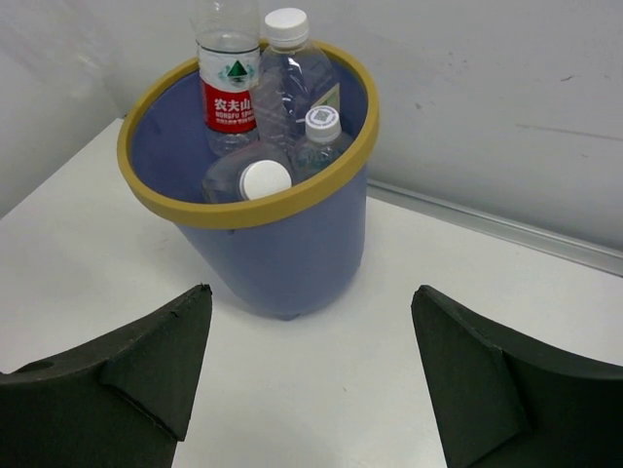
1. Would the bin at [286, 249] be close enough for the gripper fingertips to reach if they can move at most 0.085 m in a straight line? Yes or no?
No.
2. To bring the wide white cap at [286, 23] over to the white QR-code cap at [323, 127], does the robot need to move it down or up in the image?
Down.
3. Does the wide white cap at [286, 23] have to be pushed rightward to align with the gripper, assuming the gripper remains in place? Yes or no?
Yes.
